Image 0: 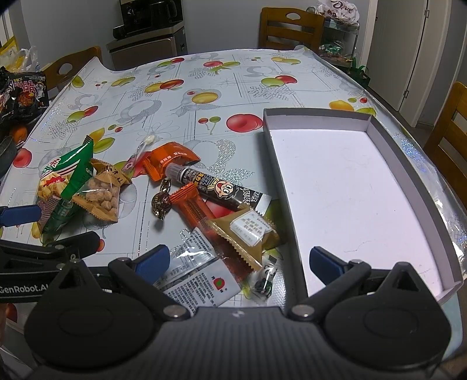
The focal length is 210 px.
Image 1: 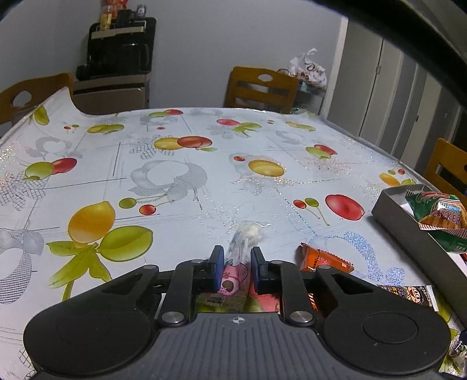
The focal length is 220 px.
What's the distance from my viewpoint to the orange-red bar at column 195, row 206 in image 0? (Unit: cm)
~23.3 cm
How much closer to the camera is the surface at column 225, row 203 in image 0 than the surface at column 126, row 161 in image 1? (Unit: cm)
4.5 cm
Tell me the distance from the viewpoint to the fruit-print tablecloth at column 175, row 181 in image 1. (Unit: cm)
~26.2 cm
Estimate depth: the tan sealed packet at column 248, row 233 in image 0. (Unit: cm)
~18.6 cm
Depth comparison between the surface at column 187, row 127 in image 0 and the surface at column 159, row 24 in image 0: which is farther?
the surface at column 159, row 24 in image 0
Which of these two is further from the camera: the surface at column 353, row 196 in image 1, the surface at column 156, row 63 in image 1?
the surface at column 156, row 63 in image 1
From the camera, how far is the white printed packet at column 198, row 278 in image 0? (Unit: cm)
~17.4 cm
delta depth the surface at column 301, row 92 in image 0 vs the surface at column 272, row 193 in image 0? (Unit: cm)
~16.1 cm
